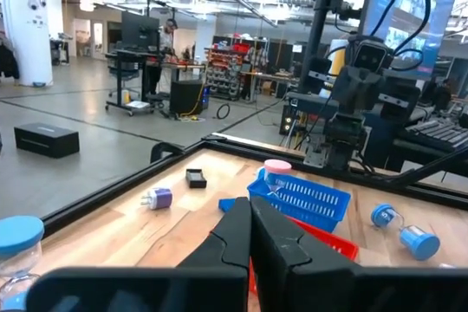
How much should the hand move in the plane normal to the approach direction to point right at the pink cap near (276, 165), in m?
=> You'd move 0.073 meters to the right and 0.110 meters down.
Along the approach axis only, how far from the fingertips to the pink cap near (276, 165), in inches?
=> Close to 12.8 inches.
